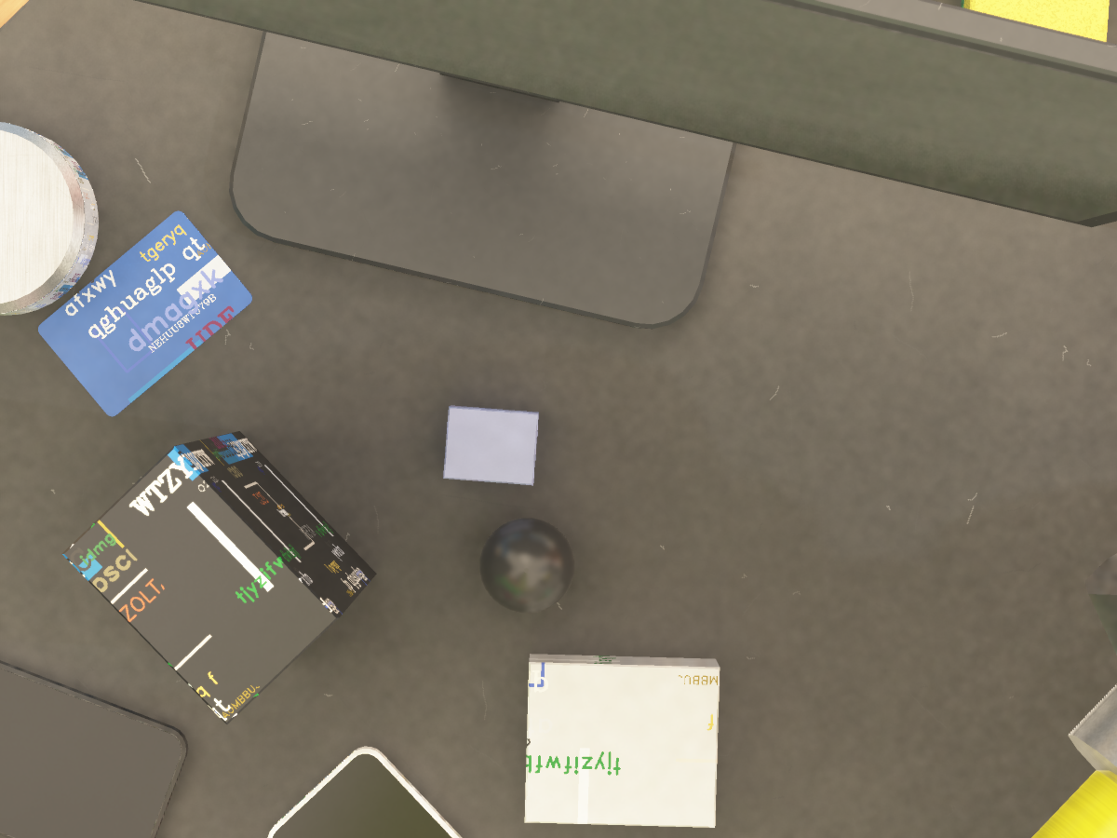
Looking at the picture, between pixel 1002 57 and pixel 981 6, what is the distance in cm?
38.9

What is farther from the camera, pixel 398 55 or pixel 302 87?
pixel 302 87

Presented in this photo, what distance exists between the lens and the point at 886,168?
2.600ft

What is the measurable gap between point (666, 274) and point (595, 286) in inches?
1.28

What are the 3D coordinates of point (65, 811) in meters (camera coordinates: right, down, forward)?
(-0.225, 0.179, 0.920)

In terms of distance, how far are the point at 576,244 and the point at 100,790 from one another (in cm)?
33.1

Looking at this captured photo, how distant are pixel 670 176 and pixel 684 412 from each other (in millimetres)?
108

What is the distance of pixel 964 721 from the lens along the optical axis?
927 mm

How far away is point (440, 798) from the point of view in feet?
3.046

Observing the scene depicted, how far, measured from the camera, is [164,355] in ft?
3.023

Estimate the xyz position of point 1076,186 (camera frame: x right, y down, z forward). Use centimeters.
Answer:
(18.5, -8.3, 71.9)

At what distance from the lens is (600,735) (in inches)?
35.46

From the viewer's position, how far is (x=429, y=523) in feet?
3.033

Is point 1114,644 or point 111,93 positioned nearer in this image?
point 1114,644

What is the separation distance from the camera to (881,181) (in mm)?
920

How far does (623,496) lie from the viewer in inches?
36.38

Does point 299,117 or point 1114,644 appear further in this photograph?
point 299,117
